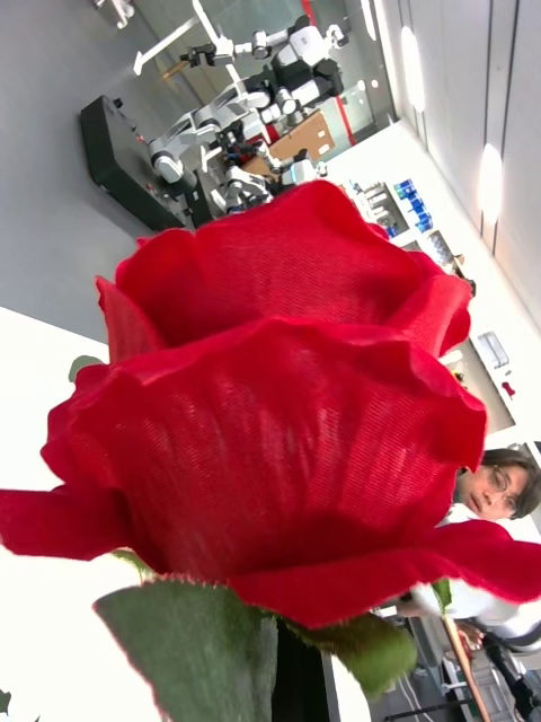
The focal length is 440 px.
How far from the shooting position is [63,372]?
20.72 inches

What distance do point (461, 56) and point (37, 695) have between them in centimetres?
556.4

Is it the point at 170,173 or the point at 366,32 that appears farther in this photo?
the point at 366,32

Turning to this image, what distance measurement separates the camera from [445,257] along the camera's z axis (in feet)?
19.434

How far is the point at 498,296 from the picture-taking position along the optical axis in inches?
216.68

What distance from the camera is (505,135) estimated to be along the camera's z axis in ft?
13.879

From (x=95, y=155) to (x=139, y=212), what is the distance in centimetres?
39.6

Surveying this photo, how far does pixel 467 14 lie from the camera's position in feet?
12.855

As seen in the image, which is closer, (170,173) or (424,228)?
(170,173)

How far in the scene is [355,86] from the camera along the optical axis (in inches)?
249.52

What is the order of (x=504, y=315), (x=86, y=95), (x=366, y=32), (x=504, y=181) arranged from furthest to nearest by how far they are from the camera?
(x=366, y=32), (x=504, y=315), (x=504, y=181), (x=86, y=95)

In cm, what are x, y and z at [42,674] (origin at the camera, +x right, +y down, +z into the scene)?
(-18.4, 25.5, 35.6)

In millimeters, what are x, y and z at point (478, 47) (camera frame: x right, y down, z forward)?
(1915, -2856, 3980)

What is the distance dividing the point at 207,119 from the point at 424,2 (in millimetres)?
3644

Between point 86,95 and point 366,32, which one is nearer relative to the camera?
point 86,95

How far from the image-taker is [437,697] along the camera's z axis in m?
3.675

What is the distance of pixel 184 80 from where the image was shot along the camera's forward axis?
18.291 ft

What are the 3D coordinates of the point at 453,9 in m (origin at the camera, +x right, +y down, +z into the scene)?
(1.743, -3.308, 4.109)

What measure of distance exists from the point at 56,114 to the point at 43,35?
70.6 cm

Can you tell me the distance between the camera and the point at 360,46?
608.3cm

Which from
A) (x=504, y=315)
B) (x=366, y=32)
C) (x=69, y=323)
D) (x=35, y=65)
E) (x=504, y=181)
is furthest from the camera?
(x=366, y=32)

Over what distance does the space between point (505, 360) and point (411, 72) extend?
12.700ft

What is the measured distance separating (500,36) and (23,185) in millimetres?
3937
